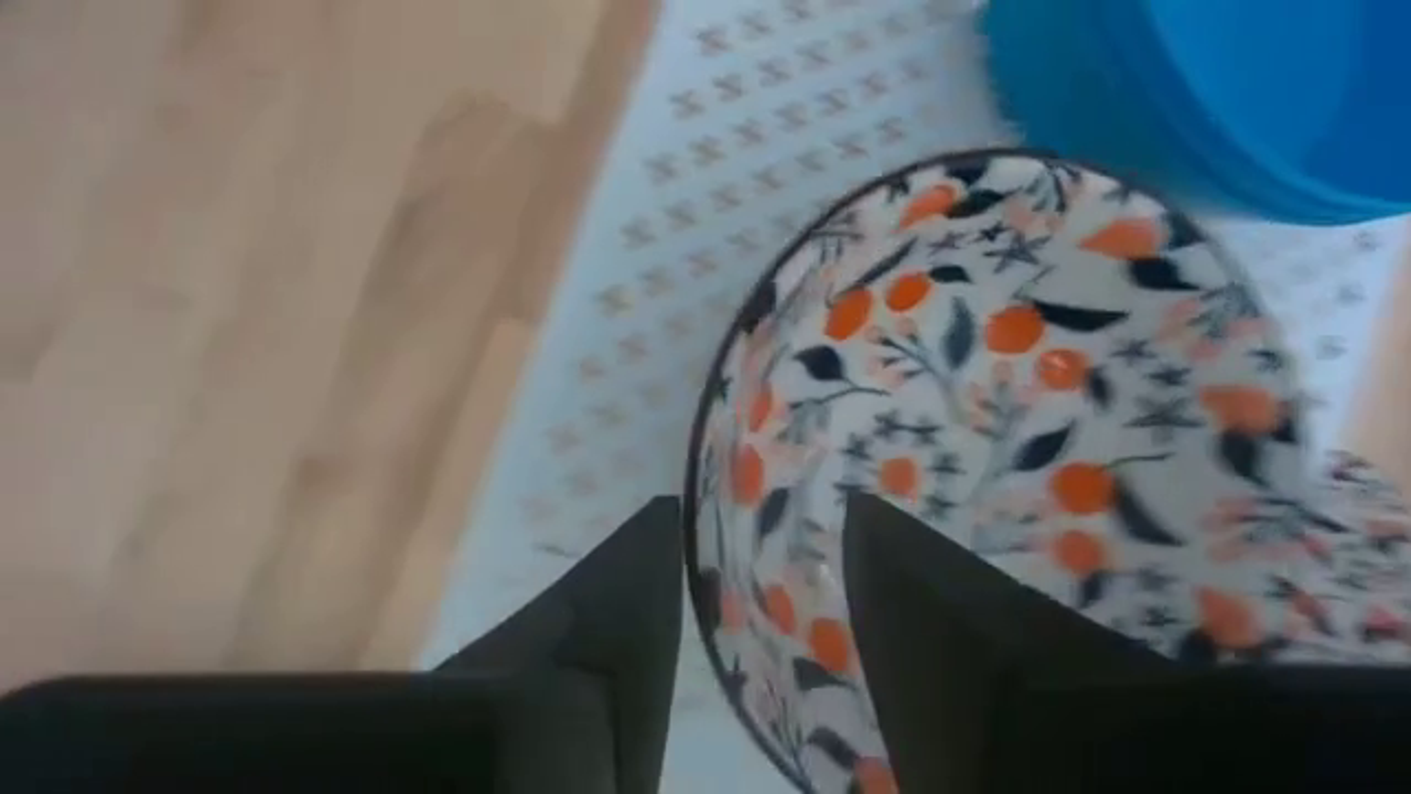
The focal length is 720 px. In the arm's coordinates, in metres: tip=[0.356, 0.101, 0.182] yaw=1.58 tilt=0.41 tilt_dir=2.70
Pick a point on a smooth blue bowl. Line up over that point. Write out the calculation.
Smooth blue bowl: pixel (1110, 87)
Where the gripper would land: (639, 448)
Offset right in the image ≈ 0.073 m
Offset up in the image ≈ 0.080 m
Image right, in the arm's axes = (cos(yaw), sin(yaw)) = (cos(1.58), sin(1.58)) = (-0.009, 1.000)
Image up, in the arm's axes = (-sin(yaw), cos(yaw)) = (-1.000, -0.009)
Move = offset right · image right + offset up · image up = 0.073 · (-0.009, 1.000) + 0.080 · (-1.000, -0.009) = (-0.081, 0.072) m
New position = tip + move = (0.356, 0.101) + (-0.081, 0.072) = (0.275, 0.173) m
Distance to move = √((-0.081)² + 0.072²) = 0.108 m
Lined up already (within 0.02 m)? 0.108 ≥ 0.02, so no
